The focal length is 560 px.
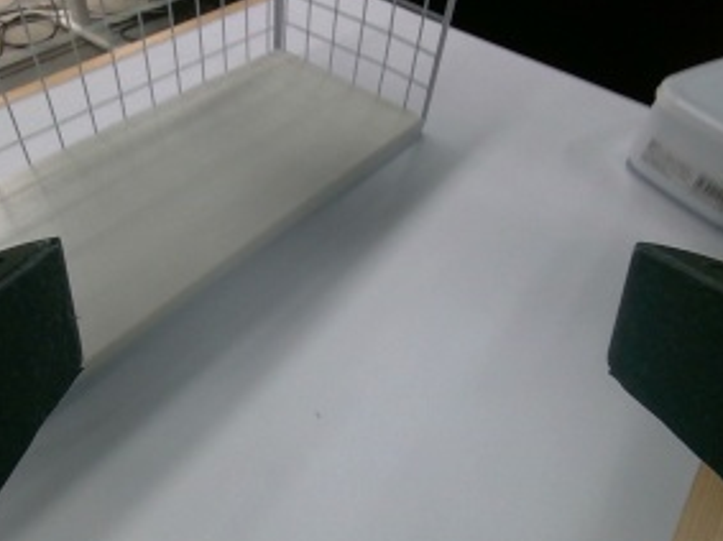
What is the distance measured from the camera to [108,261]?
29.5cm

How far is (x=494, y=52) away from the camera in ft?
1.813

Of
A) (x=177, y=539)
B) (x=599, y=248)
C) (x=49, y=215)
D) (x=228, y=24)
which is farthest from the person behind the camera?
(x=228, y=24)

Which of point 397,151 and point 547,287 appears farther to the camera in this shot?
point 397,151

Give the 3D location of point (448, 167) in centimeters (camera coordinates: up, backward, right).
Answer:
(7.6, -41.8, 6.3)

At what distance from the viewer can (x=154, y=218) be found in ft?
1.056

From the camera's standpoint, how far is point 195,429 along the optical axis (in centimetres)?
25.3

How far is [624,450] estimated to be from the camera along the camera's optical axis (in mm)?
282

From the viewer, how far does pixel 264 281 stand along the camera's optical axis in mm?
320

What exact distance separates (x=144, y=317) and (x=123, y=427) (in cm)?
5.5

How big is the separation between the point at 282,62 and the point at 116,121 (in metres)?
0.149

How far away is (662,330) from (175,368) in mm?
235

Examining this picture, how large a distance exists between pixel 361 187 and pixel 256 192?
0.257 feet

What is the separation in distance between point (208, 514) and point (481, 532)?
0.117 m

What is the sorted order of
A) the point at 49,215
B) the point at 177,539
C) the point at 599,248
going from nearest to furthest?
1. the point at 177,539
2. the point at 49,215
3. the point at 599,248

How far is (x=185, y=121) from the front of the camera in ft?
1.283

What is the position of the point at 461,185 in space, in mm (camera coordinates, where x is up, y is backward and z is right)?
(61, -406, 70)

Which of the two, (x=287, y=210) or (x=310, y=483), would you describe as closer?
(x=310, y=483)

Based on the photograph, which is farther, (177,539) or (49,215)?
(49,215)

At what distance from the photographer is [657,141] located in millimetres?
418

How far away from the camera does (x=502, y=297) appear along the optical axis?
1.110 ft

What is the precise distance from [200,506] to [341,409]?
0.079 metres

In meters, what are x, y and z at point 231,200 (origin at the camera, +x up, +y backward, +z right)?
(0.044, -0.341, -0.082)
